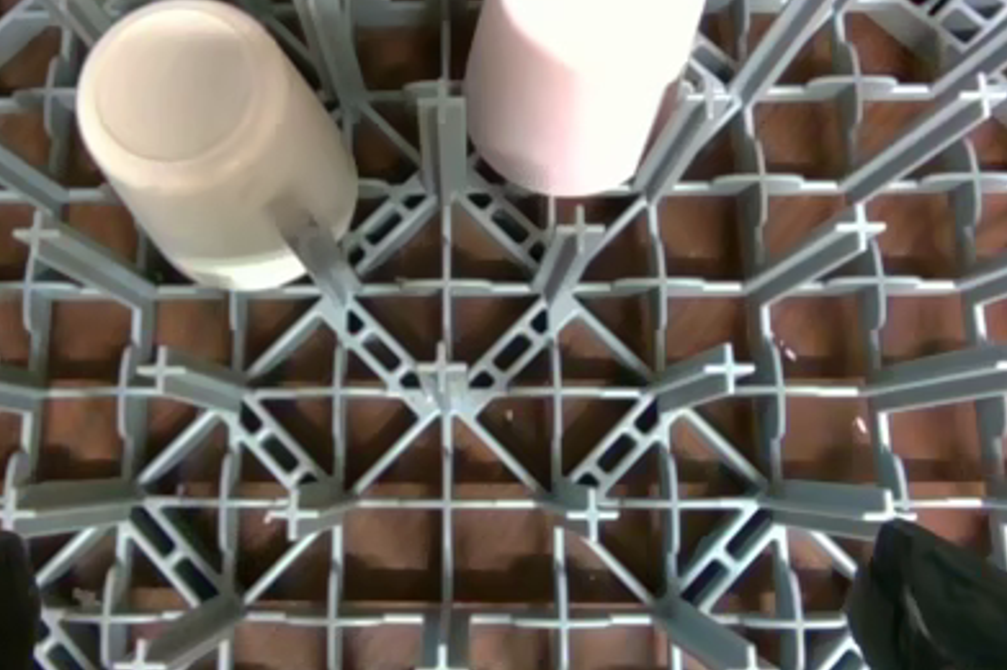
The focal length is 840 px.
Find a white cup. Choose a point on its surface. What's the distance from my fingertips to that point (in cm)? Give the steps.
Where the fingertips would meet: pixel (431, 602), depth: about 9.5 cm
White cup: pixel (209, 130), depth: about 21.8 cm
Forward = object depth - fingertip depth = 21.8 - 9.5 = 12.3 cm
Right of the fingertips: about -5.8 cm
Down from the fingertips: about -7.8 cm
Total distance = sqrt(forward^2 + right^2 + down^2) = sqrt(12.3^2 + (-5.8)^2 + (-7.8)^2) = 15.7 cm
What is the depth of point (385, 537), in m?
0.295
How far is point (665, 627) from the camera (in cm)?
27.0
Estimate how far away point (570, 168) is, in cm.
27.3
